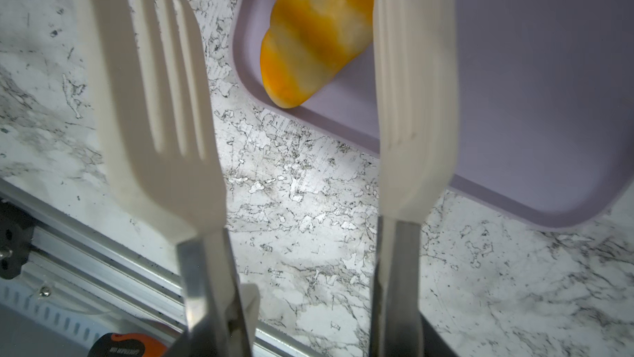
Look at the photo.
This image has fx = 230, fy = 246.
What direction, left or right, puts the gripper in line with the orange-handled screwdriver located at 124,351? Reply in plain English.

I'd say left.

Alignment to the lilac tray located at 529,79, two components please: lateral and vertical. Reply in plain English.

Roughly 13.9 centimetres right and 6.1 centimetres up.

Please check if the fingers are aligned to the striped roll located at 319,25 within 4 centimetres.

no

Depth to the striped roll located at 319,25, please. Reply in plain English.

12.4 centimetres, roughly.

Estimate the distance from the camera to the orange-handled screwdriver located at 124,351. Reply in plain English.

The depth is 21.2 centimetres.

